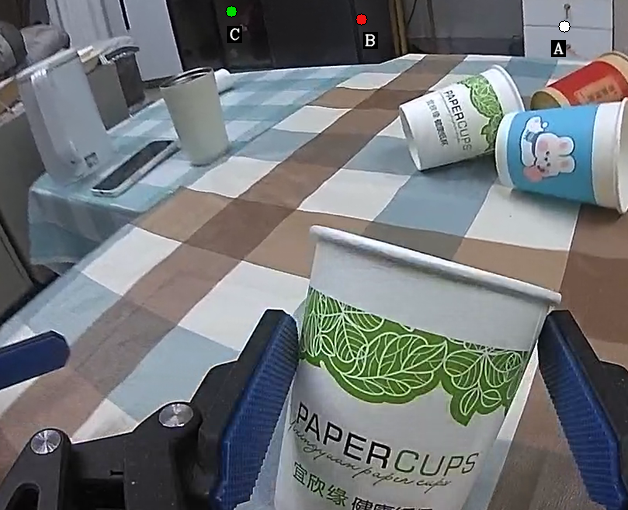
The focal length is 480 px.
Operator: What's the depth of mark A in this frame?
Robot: About 55.4 in from the camera.
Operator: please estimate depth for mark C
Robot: The depth is 92.7 in.
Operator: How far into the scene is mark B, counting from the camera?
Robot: 74.5 in, roughly.
